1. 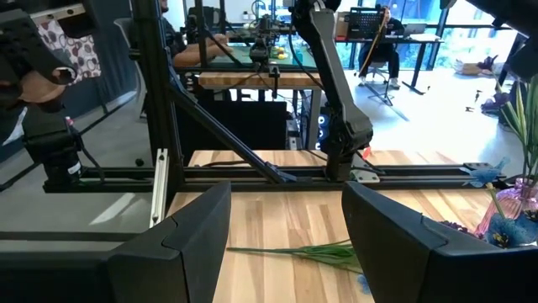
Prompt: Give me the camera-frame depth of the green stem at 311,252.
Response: 44.3 cm from the camera.

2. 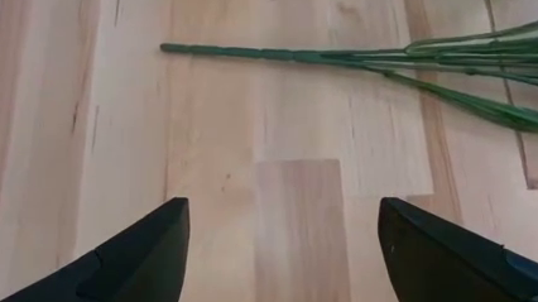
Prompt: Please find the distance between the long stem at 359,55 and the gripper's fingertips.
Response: Looks like 13.7 cm.

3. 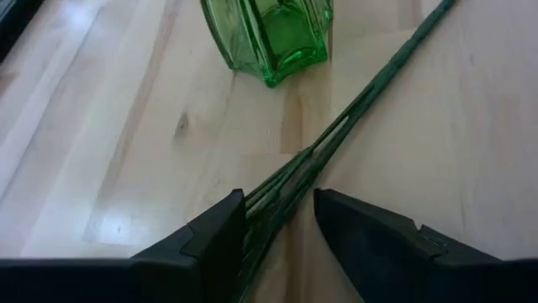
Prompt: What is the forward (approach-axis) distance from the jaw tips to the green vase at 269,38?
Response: Approximately 4.2 cm.

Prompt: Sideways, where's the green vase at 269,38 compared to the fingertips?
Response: 1.1 cm to the left, approximately.

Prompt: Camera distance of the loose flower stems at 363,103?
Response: It's roughly 12.1 cm from the lens.

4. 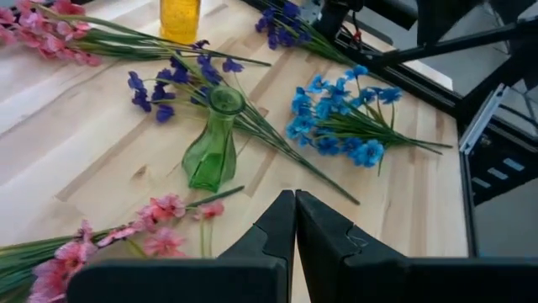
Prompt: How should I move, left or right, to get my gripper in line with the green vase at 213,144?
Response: My answer: left.

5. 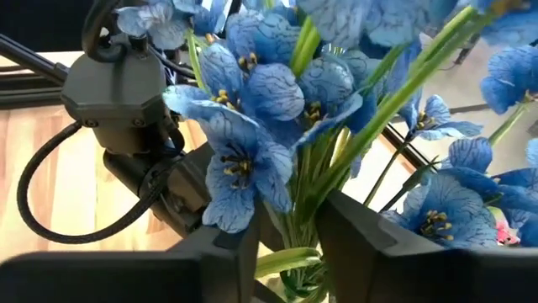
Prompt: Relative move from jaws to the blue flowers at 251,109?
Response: Should be 1.5 cm to the left, 3.7 cm up and 1.3 cm back.

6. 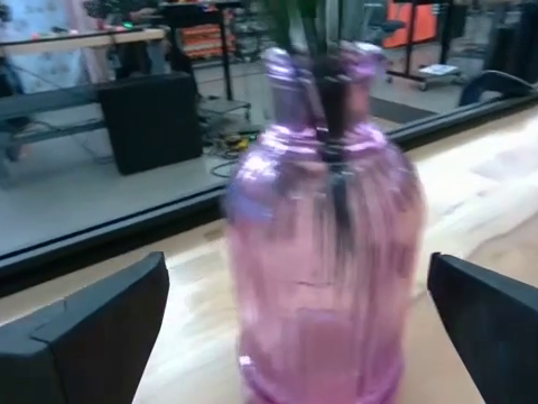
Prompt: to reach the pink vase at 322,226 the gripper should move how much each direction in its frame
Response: I'd say 0.4 cm to the right, 1.9 cm up and 1.1 cm back.

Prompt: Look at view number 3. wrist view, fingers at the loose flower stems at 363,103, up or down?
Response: Nudge it up.

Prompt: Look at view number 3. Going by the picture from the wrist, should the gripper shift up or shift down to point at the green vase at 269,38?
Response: Go up to aim at the green vase at 269,38.

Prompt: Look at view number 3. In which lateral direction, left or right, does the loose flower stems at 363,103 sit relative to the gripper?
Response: Pretty sure it's right.

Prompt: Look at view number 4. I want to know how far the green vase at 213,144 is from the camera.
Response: Approximately 28.1 cm.

